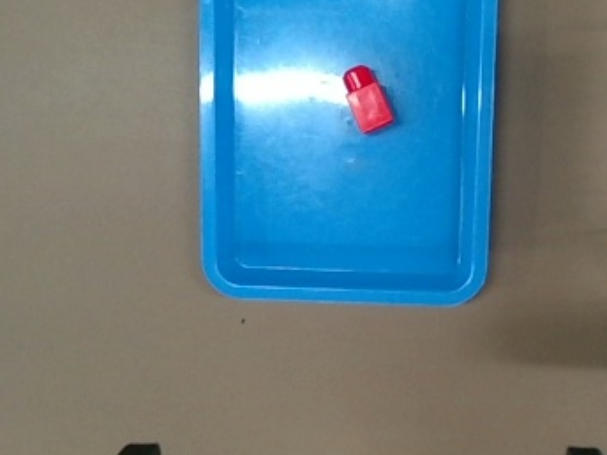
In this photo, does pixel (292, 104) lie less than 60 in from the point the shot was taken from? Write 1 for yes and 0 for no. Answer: 1
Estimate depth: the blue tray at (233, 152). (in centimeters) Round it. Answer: Looks like 66 cm.
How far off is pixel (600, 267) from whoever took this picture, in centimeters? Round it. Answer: Looks like 62 cm.
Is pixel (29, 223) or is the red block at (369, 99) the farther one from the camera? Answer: It's pixel (29, 223).
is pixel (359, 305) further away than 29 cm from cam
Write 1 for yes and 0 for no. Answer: 1
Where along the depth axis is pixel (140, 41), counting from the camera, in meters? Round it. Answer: Close to 0.67 m.
